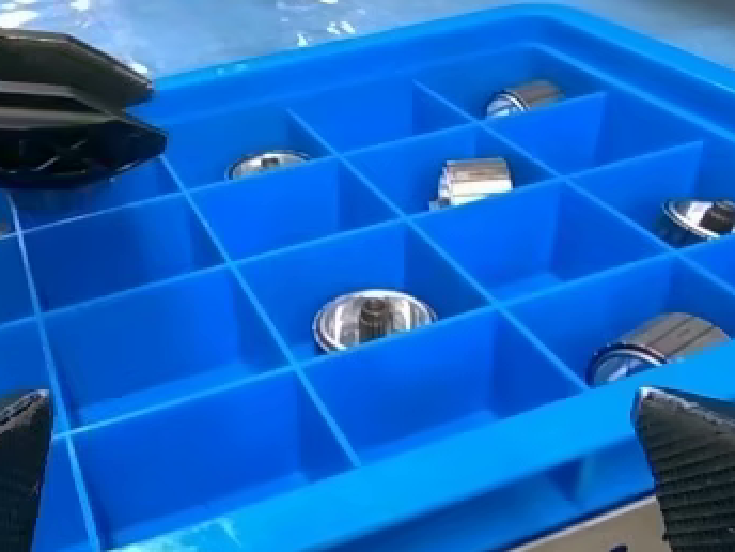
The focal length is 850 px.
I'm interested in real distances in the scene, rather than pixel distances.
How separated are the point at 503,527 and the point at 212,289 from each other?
111mm

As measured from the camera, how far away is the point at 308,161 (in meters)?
0.286

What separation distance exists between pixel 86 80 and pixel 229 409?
0.390 ft

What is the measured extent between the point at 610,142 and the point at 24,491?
0.280 meters

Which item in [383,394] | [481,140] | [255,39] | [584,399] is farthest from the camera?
[255,39]

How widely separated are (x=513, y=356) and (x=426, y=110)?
15.3 cm

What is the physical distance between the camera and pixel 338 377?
204 millimetres

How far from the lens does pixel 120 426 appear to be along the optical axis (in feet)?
0.602

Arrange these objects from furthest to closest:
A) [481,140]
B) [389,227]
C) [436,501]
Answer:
[481,140] → [389,227] → [436,501]

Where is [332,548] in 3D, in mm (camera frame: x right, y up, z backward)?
(-6, -49, -148)

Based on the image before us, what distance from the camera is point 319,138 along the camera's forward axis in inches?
12.20

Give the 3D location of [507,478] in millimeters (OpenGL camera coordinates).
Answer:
(23, -35, -146)

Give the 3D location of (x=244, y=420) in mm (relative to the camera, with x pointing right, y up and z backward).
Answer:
(-30, -35, -198)

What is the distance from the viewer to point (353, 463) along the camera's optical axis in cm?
17.5

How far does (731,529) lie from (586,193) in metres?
0.190

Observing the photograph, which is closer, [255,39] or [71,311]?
[71,311]

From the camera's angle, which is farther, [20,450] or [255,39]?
[255,39]

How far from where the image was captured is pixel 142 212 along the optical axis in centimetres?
26.2

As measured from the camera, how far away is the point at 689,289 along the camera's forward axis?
0.235 m

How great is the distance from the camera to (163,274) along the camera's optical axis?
269mm

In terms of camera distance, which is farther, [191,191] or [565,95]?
[565,95]

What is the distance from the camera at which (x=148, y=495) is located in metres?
0.194
